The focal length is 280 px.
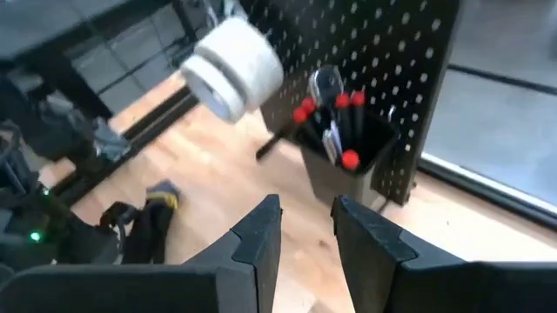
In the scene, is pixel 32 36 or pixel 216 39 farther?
pixel 32 36

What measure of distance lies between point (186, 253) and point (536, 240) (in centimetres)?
53.4

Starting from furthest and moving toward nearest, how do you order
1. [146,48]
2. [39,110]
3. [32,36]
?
1. [146,48]
2. [32,36]
3. [39,110]

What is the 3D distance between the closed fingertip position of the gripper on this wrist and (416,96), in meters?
0.22

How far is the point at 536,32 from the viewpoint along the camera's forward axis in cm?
194.1

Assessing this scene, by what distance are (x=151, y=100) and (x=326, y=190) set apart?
642mm

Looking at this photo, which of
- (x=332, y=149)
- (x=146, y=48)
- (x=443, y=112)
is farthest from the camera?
(x=146, y=48)

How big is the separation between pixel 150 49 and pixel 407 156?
317.6 cm

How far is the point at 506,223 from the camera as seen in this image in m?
0.41

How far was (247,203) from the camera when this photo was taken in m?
0.52

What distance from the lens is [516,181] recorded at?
1304mm

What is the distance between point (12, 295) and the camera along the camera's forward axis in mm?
35

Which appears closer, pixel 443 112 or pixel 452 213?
pixel 452 213

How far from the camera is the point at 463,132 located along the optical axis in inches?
60.48

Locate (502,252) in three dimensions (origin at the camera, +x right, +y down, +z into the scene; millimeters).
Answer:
(309, 135, 392)

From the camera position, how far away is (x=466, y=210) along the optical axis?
1.428 feet

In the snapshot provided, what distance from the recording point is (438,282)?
0.04m

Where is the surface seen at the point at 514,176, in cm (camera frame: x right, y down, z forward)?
(109.7, 9.2, 132.1)

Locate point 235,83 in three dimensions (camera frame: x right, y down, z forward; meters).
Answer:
(-0.058, -0.089, 0.343)

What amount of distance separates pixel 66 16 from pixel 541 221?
1.18 metres

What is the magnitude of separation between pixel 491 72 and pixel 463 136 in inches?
24.58

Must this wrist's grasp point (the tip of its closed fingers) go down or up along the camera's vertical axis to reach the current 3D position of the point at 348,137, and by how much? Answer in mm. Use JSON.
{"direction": "up", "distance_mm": 40}

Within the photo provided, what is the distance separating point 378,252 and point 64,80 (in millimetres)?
1020

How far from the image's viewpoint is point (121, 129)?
735 millimetres

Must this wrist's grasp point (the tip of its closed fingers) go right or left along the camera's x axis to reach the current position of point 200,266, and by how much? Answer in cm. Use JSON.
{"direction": "left", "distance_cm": 2.1}

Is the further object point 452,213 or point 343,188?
point 452,213

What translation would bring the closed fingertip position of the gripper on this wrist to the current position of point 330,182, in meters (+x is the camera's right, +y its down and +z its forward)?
(0.045, 0.012, 0.226)
